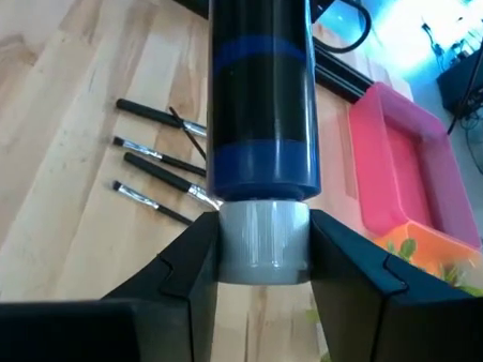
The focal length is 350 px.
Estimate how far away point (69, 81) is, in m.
0.352
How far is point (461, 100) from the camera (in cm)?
316.9
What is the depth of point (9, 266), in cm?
25.8
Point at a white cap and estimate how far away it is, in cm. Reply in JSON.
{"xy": [265, 225], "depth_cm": 9.0}
